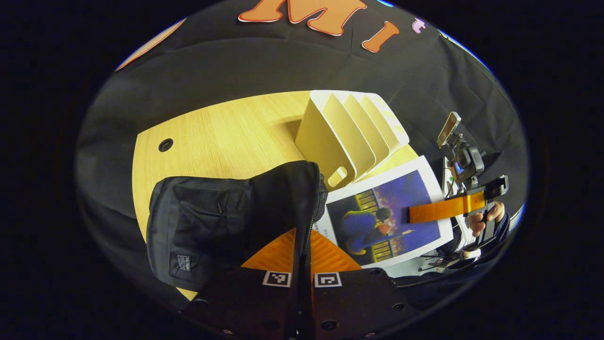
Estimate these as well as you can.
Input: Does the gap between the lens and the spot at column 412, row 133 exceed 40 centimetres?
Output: yep
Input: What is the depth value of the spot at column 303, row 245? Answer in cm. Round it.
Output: 11 centimetres
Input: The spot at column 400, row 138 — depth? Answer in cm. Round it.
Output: 40 centimetres
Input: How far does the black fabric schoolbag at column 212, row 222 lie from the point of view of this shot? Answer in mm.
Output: 249 millimetres
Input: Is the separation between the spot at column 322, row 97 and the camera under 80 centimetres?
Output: yep
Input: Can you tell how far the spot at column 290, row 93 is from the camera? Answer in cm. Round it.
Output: 60 centimetres
